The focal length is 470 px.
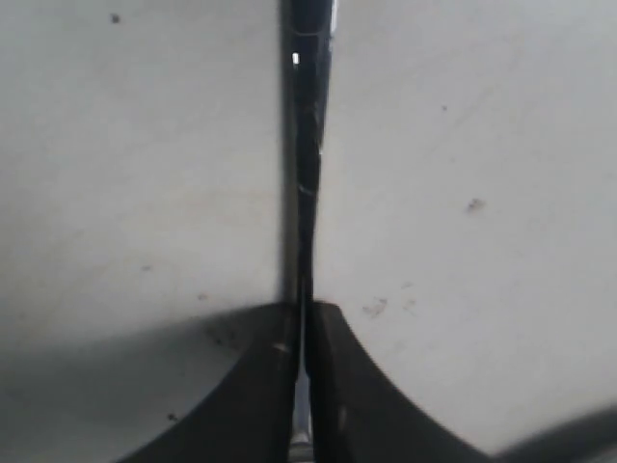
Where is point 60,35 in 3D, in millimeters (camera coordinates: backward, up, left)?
(-90, 33, 46)

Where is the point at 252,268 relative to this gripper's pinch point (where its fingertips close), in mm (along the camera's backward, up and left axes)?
(2, 18, 13)

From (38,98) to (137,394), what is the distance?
0.08m

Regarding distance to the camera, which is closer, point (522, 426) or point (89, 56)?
point (89, 56)

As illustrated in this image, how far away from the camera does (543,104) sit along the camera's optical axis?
0.373 ft

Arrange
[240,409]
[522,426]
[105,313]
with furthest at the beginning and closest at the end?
1. [522,426]
2. [105,313]
3. [240,409]

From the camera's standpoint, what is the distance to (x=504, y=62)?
10.8cm

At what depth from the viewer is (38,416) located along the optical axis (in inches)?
4.88

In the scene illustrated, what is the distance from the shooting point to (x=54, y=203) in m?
0.10

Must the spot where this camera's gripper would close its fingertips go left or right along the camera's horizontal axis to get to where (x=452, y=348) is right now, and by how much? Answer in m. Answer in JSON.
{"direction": "right", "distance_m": 0.044}

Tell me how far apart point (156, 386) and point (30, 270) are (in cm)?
4.4

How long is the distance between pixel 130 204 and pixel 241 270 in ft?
0.10

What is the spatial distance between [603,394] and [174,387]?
14.3cm

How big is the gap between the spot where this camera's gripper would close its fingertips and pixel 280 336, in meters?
0.03

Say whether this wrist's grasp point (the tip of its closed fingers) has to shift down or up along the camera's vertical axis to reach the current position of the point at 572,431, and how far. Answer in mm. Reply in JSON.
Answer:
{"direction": "down", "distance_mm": 46}

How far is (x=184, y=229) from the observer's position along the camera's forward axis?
0.11 metres

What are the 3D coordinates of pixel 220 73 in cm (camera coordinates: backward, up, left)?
(-9.8, 2.8, 1.8)

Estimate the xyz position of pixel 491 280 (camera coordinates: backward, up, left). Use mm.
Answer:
(-133, -19, -51)

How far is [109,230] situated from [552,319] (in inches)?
5.01

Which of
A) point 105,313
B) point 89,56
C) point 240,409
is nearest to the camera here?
point 240,409

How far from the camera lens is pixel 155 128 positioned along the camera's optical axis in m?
0.10

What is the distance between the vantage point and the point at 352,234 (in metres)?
0.12

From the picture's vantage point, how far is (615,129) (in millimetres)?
120

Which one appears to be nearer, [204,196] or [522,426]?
[204,196]

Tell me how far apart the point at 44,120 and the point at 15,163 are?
0.01 metres

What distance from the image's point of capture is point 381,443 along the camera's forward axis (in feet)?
0.21

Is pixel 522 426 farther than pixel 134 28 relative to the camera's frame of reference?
Yes
